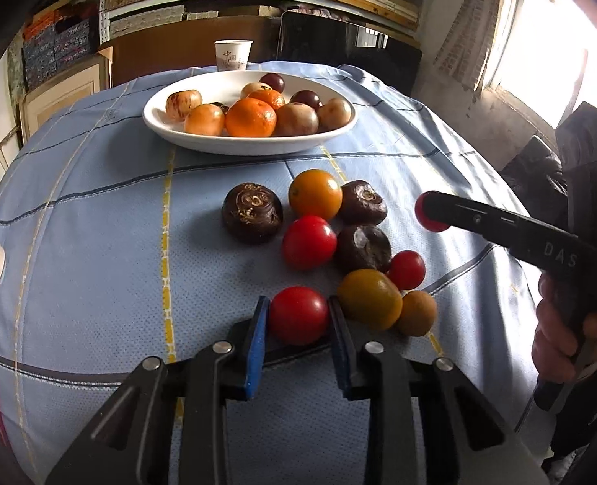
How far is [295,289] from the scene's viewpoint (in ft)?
0.371

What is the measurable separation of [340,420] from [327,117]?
10.05 inches

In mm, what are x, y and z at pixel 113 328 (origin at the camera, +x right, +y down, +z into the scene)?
(-112, 51, 102)

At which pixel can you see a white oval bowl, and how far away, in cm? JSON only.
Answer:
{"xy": [186, 135], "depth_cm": 16.1}

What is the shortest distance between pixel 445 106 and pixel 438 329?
5.441 ft

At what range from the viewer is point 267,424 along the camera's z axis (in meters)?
0.092

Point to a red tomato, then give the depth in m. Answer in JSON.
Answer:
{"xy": [299, 315], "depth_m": 0.104}

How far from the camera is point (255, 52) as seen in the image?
0.920m

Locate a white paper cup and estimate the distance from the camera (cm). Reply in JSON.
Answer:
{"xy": [232, 55], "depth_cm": 32.2}

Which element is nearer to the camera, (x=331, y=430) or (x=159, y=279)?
(x=331, y=430)

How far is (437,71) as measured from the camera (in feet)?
3.472

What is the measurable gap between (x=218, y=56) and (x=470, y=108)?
1486mm

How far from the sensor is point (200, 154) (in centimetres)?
20.5

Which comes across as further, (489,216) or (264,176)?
(264,176)

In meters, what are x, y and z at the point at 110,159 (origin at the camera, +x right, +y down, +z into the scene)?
(-0.209, -0.094, 0.187)

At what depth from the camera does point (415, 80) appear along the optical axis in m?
1.249

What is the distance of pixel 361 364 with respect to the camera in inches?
2.87

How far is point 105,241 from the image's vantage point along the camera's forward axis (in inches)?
5.25

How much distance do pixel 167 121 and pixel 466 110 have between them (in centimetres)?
162.4

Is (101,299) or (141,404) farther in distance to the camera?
(101,299)
